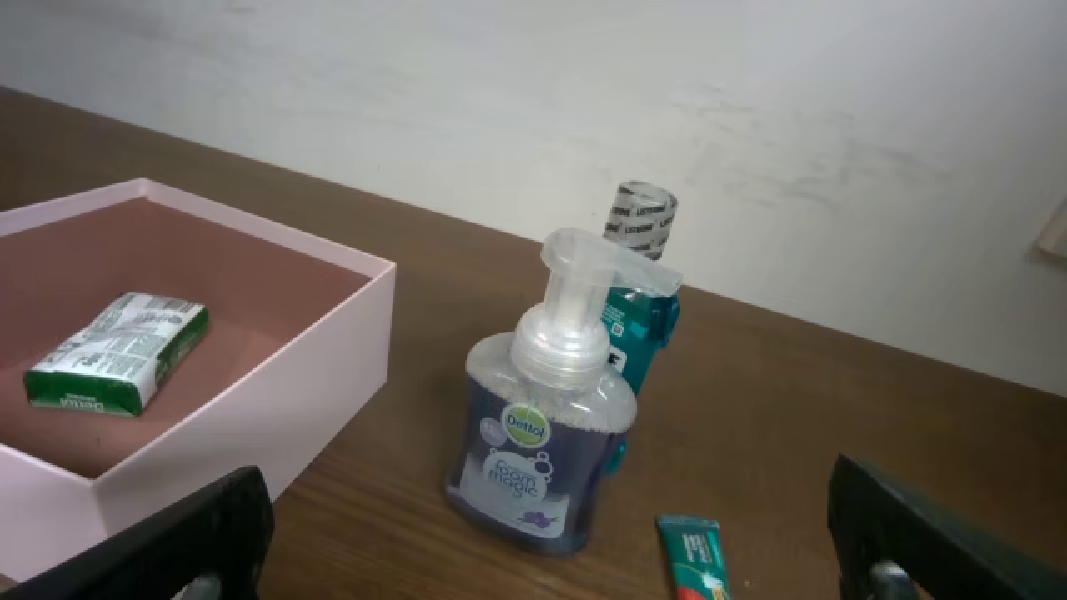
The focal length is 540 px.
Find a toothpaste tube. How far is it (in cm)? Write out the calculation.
Position in the image: (692, 559)
Edge pixels: (667, 562), (723, 552)
Size in the image = sqrt((723 - 667)**2 + (562 - 552)**2) = 57 px
Real size ~ 3.1 cm
Distance from the camera = focal length * real size / size in the image = 540 * 3.1 / 57 = 29.4 cm
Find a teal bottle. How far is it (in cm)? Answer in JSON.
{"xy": [642, 300], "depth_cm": 27.5}
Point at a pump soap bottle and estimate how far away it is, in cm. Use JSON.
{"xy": [542, 419], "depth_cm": 23.7}
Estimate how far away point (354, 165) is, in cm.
66.4
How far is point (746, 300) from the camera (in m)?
0.628
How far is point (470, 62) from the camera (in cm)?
58.0
